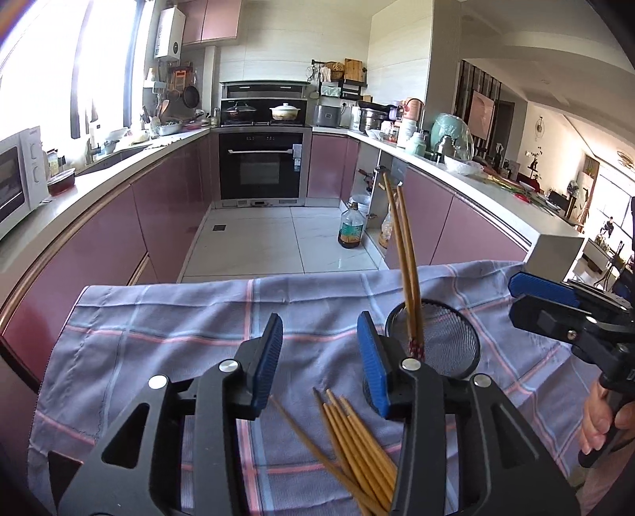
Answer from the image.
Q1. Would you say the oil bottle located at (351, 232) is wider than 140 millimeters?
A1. Yes

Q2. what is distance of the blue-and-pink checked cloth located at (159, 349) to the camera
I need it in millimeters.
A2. 222 millimeters

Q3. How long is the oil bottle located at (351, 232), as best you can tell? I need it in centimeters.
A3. 34.6 centimeters

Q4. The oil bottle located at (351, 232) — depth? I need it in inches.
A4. 69.9 inches

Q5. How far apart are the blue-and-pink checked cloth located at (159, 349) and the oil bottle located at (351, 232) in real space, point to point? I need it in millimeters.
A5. 1635 millimeters

